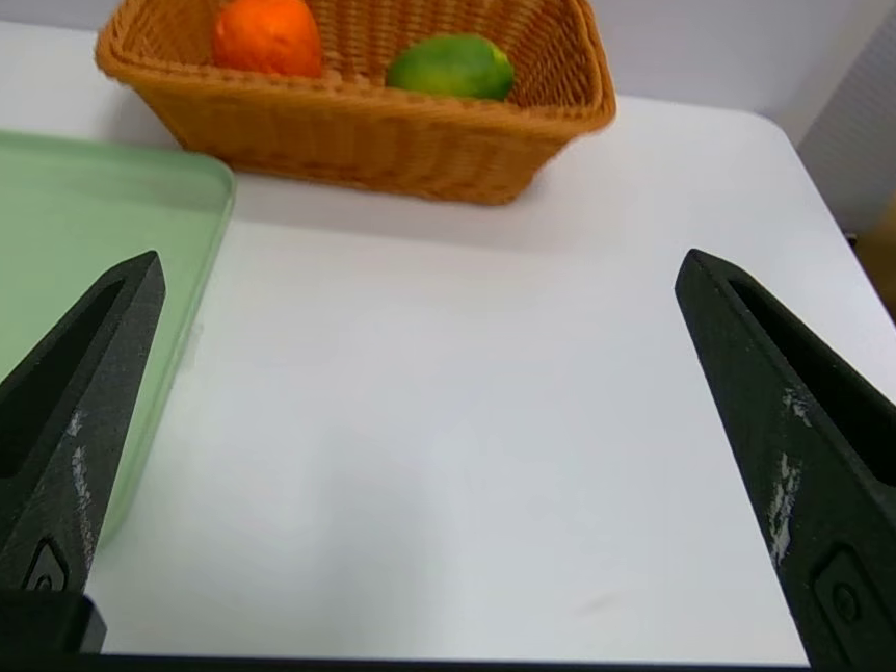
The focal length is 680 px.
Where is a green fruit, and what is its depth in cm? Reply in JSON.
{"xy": [453, 65], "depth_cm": 41.6}
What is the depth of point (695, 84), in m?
0.548
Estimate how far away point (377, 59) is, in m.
0.512
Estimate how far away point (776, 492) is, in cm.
9.4
